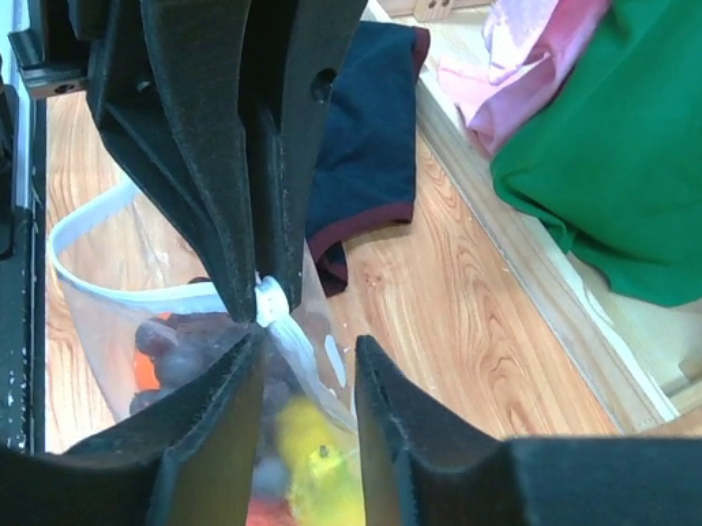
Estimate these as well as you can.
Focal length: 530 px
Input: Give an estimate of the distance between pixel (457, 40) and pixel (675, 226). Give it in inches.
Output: 14.5 in
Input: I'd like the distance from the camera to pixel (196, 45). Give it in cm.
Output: 10.4 cm
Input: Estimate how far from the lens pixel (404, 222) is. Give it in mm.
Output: 519 mm
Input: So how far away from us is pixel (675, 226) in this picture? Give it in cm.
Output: 47.6 cm
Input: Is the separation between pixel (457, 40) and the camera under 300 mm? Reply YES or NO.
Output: NO
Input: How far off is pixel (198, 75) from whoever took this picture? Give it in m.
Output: 0.110 m
